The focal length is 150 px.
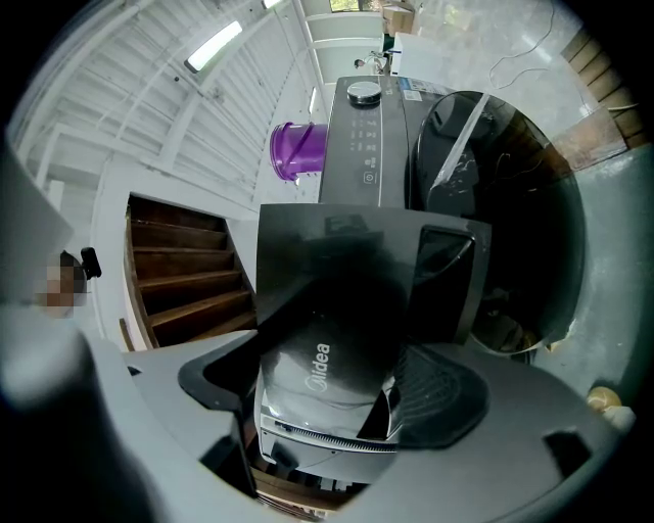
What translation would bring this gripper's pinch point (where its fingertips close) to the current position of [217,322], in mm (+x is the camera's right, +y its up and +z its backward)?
(-1085, -519, -1151)

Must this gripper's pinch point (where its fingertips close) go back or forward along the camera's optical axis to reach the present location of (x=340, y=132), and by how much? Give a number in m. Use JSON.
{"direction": "forward", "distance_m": 0.118}

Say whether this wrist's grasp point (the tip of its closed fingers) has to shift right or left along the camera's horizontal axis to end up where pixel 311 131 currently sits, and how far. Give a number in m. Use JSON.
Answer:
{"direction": "left", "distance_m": 0.039}

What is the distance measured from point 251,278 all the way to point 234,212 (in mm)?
911

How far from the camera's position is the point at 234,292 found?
5.270ft

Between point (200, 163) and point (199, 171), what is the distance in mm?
90

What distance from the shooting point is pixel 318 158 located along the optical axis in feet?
1.094

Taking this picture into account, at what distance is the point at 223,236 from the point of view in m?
1.719

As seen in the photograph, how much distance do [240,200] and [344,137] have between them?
86.24 inches

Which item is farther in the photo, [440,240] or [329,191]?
[329,191]

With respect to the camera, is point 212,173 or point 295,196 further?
point 295,196

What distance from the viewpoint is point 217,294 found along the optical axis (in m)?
1.414

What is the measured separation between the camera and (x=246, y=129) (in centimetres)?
178.5

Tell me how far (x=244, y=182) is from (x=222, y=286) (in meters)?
1.682

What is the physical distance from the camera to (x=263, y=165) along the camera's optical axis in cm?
237.5

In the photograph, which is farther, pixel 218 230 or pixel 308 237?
pixel 218 230

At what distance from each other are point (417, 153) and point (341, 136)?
0.129 metres

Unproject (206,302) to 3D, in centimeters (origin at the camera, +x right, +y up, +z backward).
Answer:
(-113.9, -36.7, -119.5)

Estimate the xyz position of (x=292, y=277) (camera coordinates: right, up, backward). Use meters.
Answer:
(-0.020, -0.007, -0.080)

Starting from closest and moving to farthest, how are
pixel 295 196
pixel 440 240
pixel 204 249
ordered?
1. pixel 440 240
2. pixel 204 249
3. pixel 295 196

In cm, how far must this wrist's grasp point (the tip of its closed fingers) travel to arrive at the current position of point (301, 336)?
2.9

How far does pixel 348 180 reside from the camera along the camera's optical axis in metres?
0.222

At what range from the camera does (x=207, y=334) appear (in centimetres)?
107.5

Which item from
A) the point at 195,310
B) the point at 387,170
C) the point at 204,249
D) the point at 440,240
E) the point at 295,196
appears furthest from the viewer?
the point at 295,196

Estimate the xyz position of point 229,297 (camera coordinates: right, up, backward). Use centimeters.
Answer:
(-106.3, -36.5, -145.7)

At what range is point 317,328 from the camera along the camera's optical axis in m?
0.079
